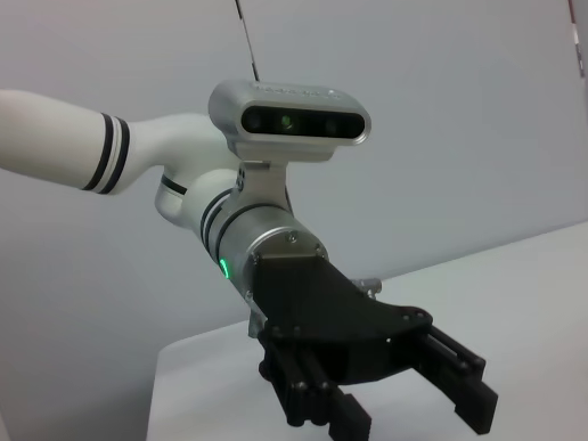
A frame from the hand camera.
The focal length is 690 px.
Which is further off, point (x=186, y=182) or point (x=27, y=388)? point (x=27, y=388)
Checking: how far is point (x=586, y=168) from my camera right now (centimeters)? 87.4
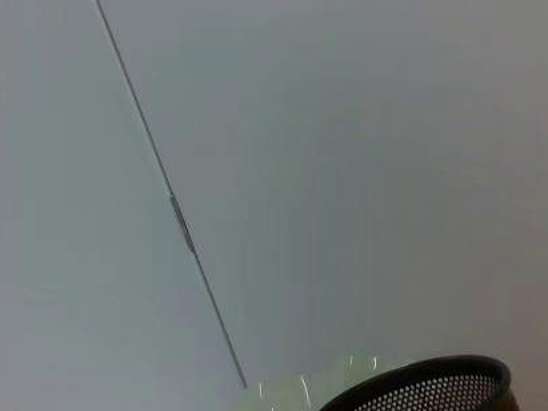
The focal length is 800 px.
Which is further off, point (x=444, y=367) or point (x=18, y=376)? point (x=18, y=376)
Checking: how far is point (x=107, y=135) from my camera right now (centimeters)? 65.4
